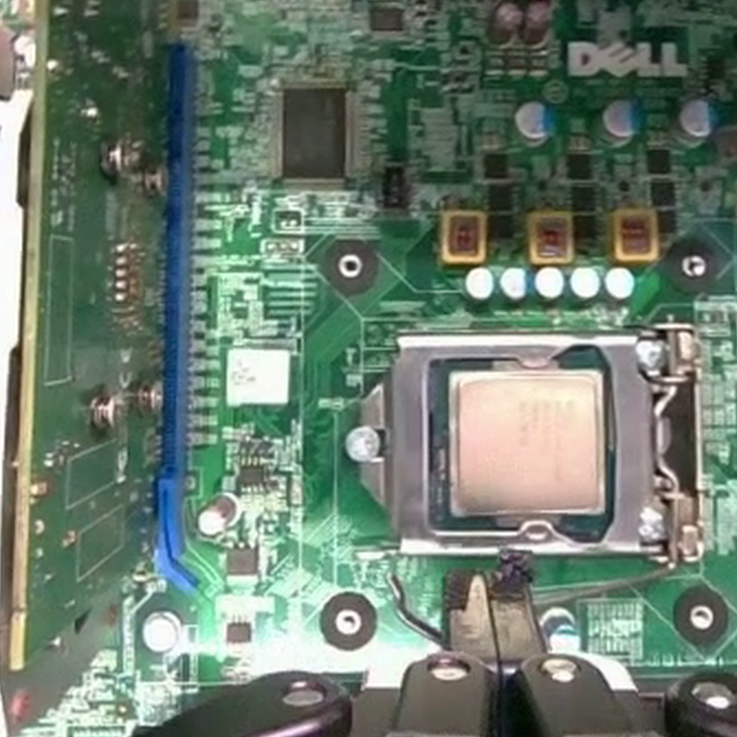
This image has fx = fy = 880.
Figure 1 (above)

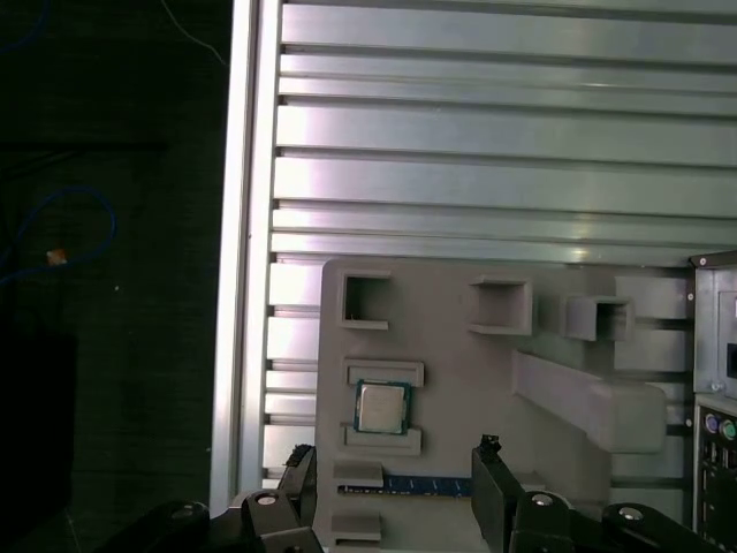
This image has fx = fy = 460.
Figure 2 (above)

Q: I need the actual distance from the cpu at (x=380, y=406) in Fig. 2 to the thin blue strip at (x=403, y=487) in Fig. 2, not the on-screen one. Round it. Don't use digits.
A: Six centimetres.
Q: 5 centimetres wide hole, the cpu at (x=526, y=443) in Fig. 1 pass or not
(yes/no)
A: Yes.
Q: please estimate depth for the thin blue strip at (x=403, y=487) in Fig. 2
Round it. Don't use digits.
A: Thirty-one centimetres.
